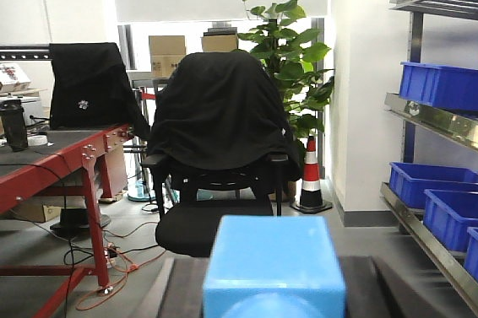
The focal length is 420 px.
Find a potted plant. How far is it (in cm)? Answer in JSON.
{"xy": [287, 45], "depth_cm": 274.4}
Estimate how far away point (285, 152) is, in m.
1.83
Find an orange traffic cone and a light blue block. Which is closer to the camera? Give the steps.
Orange traffic cone: at (312, 180), depth ≈ 280.2 cm
Light blue block: at (274, 281), depth ≈ 8.2 cm
Depths: 8.2 < 280.2
Answer: light blue block
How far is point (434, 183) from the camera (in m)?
1.98
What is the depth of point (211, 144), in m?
1.91
